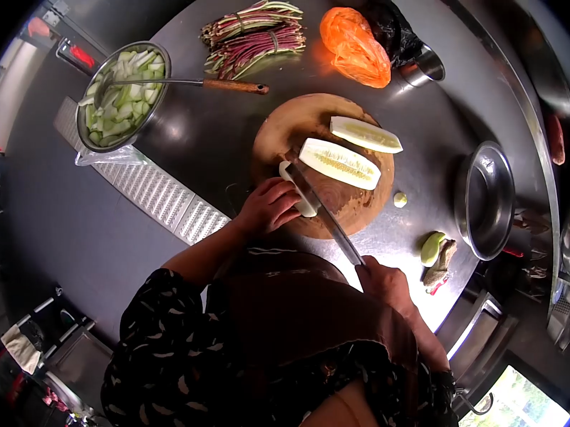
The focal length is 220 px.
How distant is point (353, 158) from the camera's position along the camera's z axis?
0.430m

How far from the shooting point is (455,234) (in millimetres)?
591

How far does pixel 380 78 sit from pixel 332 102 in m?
0.209

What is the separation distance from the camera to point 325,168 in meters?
0.428

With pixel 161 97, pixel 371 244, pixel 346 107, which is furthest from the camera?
pixel 371 244

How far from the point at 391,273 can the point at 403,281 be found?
0.034m

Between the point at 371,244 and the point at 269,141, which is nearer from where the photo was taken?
the point at 269,141

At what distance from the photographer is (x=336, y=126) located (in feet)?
1.399

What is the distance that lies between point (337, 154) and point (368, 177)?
8.1cm

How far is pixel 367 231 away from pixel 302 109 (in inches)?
13.35

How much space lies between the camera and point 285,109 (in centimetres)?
43.1

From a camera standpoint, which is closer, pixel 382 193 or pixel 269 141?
pixel 269 141

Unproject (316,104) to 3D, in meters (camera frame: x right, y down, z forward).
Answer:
(0.067, -0.241, 0.437)

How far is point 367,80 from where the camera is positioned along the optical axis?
0.484 m

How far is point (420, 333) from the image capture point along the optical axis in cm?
26.6

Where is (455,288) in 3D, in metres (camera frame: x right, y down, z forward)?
(0.678, 0.289, 0.632)

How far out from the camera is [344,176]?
0.433m

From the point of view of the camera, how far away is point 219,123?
46.7 cm

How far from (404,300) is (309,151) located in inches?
12.85

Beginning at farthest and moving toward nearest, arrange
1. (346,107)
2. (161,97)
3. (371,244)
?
(371,244) > (346,107) > (161,97)

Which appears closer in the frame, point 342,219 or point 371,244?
point 342,219

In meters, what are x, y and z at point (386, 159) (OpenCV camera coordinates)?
(0.242, -0.132, 0.477)

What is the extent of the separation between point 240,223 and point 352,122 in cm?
31.7
